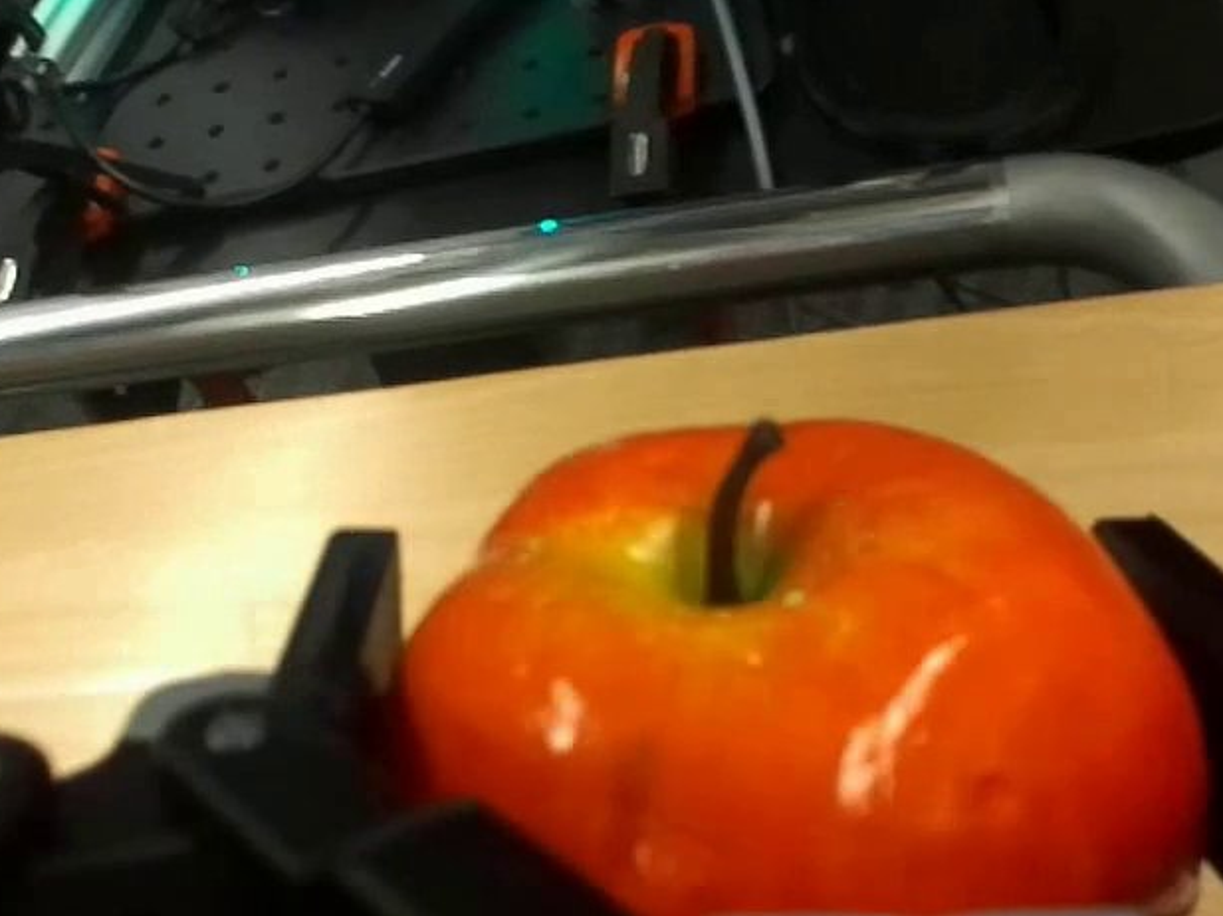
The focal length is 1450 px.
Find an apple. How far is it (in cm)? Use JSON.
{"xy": [827, 702], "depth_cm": 12.2}
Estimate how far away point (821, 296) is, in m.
0.373
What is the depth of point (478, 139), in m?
0.567
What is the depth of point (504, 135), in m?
0.565
